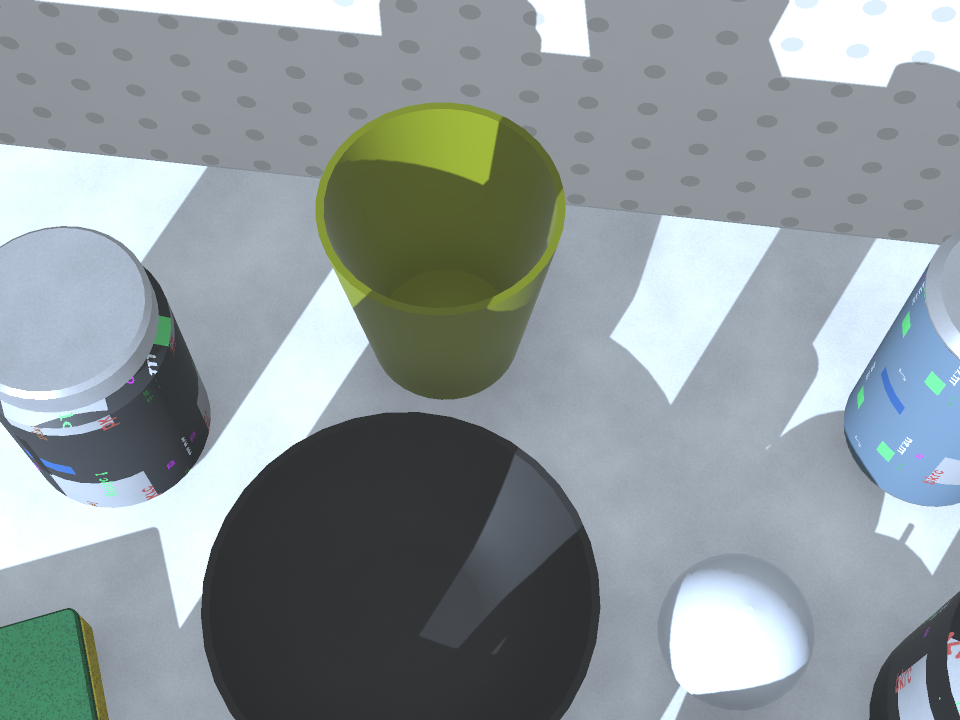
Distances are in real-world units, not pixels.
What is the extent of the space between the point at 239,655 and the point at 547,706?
114 millimetres

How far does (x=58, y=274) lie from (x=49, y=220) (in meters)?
0.15

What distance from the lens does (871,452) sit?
0.54m

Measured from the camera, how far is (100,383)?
0.46 meters

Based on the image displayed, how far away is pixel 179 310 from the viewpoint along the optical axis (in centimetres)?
59.1

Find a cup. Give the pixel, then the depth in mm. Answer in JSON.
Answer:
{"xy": [441, 240], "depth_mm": 578}

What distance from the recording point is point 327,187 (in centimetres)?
49.8

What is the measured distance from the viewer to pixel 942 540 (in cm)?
54.7

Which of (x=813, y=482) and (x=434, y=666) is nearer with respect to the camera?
(x=434, y=666)

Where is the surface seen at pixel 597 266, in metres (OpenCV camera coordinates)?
(0.052, -0.041, 0.601)

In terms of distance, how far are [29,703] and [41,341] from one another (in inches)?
5.28

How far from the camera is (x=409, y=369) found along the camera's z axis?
0.54 metres

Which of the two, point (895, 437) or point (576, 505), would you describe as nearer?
point (895, 437)

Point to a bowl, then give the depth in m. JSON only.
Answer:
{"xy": [401, 580], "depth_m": 0.535}

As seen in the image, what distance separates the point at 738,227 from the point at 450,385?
6.15 inches

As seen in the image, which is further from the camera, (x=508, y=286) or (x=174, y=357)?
(x=508, y=286)

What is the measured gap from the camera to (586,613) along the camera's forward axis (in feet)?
1.63

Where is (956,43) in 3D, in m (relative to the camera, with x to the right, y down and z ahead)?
(0.247, -0.164, 0.706)

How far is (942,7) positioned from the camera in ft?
2.24
